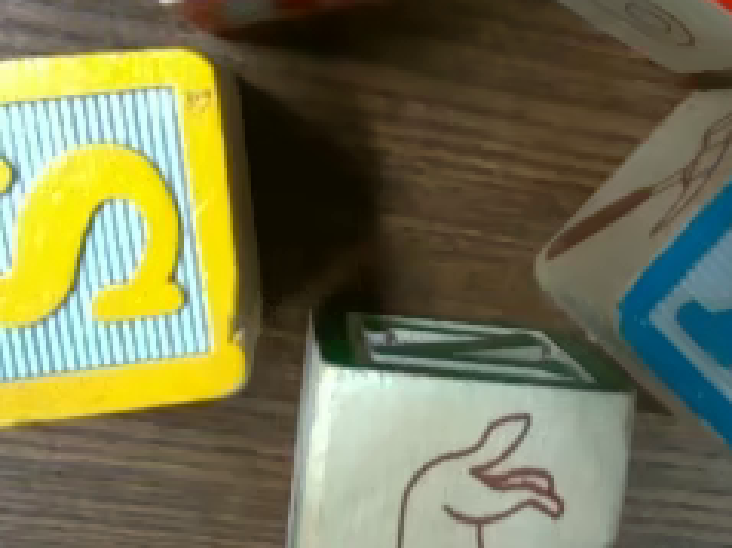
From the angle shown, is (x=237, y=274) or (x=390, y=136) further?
(x=390, y=136)

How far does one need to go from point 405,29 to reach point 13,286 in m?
0.05

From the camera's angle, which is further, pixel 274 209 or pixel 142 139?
pixel 274 209

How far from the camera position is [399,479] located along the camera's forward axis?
0.09 metres

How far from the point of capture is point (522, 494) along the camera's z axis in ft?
0.30

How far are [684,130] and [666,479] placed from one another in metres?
0.04

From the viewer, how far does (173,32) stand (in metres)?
0.11

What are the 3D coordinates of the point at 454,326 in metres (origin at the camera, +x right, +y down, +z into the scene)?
(0.010, 0.006, 0.113)

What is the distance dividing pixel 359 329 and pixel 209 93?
0.03m

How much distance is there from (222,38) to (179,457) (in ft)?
0.16

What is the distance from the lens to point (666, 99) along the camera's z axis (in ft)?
0.38

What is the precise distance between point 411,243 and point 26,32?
0.05 metres

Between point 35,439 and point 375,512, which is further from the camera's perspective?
point 35,439

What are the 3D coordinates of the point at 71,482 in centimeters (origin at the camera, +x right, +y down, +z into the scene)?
(-3.3, 2.4, 11.8)

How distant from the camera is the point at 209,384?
8.7cm

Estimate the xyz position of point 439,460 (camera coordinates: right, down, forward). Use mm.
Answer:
(7, 17, 90)

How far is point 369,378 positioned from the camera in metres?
0.09

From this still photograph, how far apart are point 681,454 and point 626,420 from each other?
3.6 centimetres

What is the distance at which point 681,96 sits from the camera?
0.12 m

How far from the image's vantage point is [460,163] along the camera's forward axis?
11.5cm

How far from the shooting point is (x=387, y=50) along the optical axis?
0.369 feet
